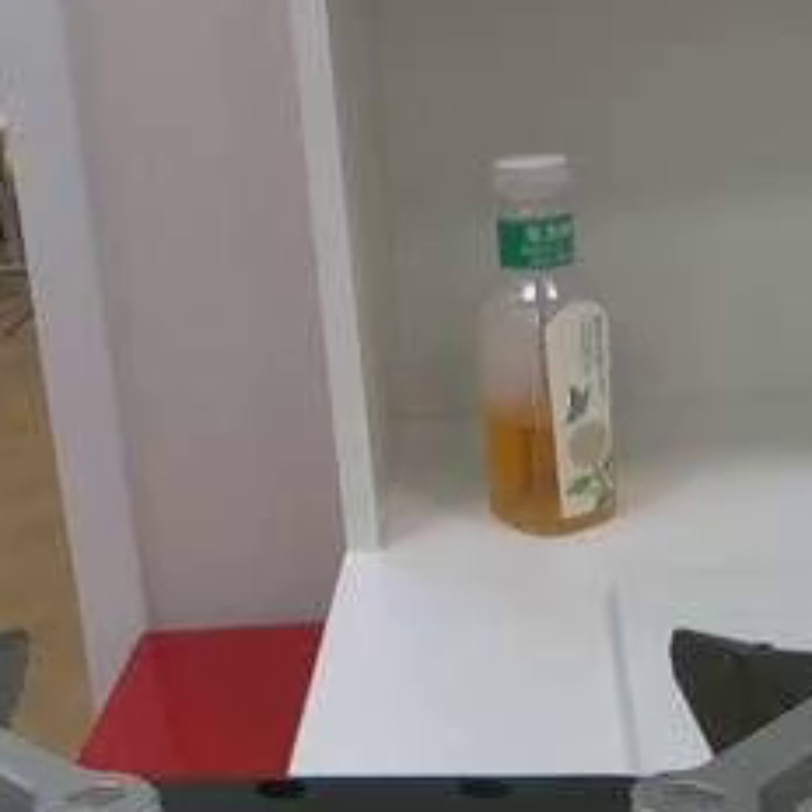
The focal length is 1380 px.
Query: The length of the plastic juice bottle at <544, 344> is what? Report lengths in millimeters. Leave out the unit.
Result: 204
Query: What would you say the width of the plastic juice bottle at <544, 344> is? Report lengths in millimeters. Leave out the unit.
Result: 66
